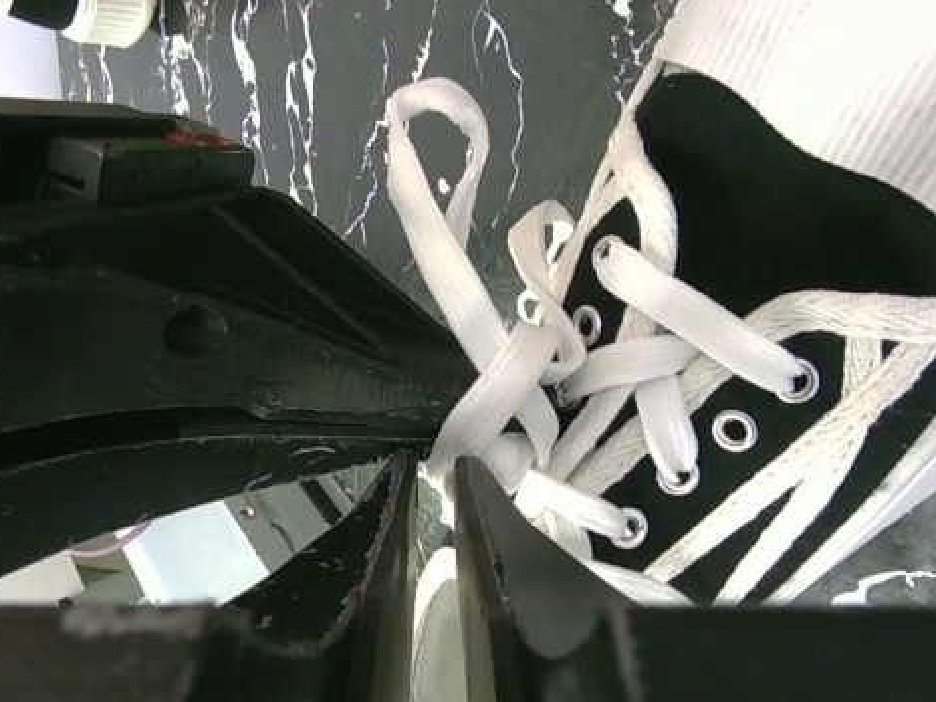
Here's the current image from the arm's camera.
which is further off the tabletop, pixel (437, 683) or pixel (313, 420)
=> pixel (313, 420)
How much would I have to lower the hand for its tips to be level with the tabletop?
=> 100 millimetres
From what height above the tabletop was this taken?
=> 178 millimetres
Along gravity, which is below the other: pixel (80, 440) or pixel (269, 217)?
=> pixel (269, 217)
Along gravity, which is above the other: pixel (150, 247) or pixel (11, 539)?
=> pixel (11, 539)
